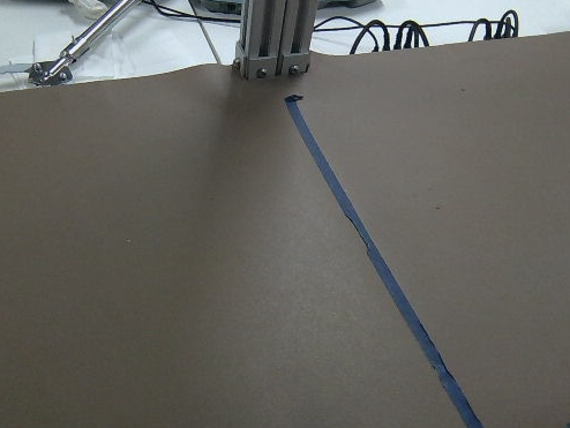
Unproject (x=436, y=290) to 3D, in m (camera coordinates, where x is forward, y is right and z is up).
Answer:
(0.388, 0.109, -0.055)

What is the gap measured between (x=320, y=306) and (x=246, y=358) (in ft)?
0.21

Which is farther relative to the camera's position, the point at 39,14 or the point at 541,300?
the point at 39,14

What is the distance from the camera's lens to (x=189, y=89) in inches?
19.66

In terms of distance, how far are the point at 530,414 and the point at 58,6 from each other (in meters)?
0.74

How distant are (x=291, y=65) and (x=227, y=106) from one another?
0.251ft

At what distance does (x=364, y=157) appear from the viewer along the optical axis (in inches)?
18.53

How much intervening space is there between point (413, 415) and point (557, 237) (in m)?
0.21

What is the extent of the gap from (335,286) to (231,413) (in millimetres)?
117

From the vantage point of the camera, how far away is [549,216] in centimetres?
45.5

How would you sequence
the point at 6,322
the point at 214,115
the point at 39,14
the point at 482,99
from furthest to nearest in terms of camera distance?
the point at 39,14
the point at 482,99
the point at 214,115
the point at 6,322

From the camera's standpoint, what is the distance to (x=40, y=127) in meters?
0.44

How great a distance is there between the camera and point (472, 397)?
337mm

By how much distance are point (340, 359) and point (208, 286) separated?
10.1 centimetres

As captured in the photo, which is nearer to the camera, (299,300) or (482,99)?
(299,300)

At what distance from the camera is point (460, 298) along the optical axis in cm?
38.6

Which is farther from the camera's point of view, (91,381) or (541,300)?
(541,300)

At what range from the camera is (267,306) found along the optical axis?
36.0cm

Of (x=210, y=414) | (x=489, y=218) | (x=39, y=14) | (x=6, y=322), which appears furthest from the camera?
(x=39, y=14)

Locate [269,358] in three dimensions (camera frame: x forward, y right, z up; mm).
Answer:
(336, -10, -91)

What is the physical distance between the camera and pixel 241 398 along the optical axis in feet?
1.03

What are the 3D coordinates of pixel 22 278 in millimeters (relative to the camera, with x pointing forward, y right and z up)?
(349, -173, -43)

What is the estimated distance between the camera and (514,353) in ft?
1.19
